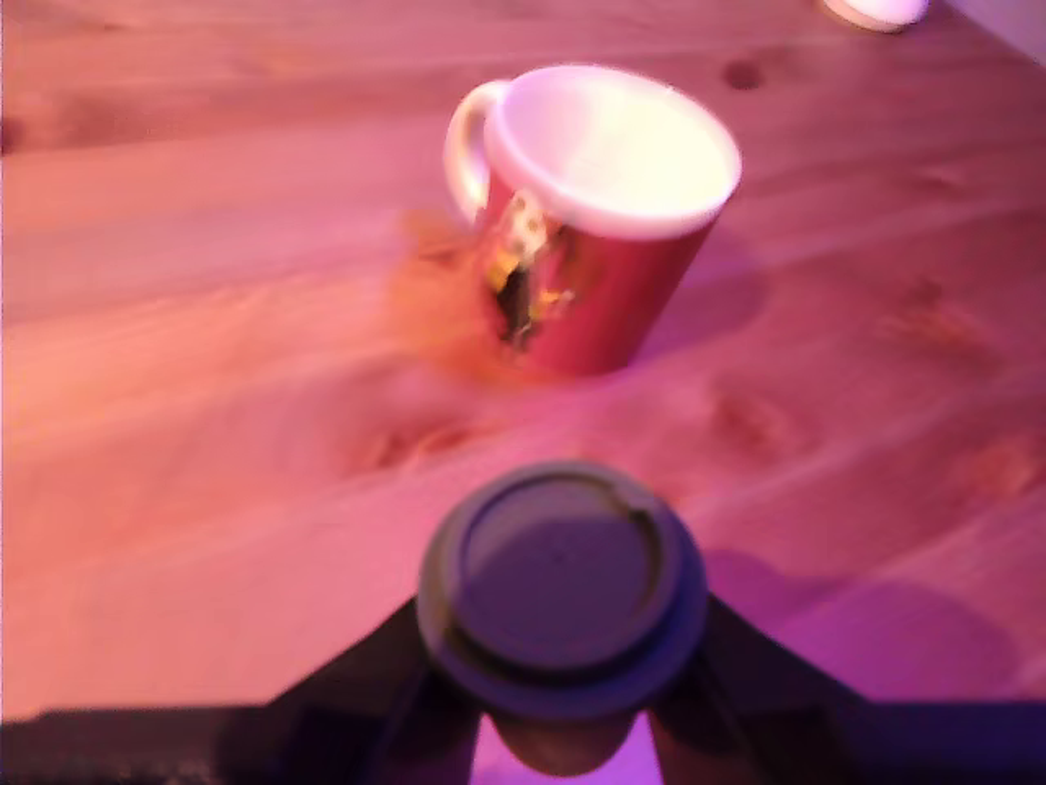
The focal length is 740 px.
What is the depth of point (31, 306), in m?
0.250
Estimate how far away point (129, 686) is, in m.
0.187
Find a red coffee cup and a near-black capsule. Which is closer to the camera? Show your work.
Red coffee cup: at (597, 213), depth ≈ 21.4 cm
Near-black capsule: at (561, 586), depth ≈ 8.5 cm
Comparison: 8.5 < 21.4
Answer: near-black capsule
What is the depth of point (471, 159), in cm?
29.2
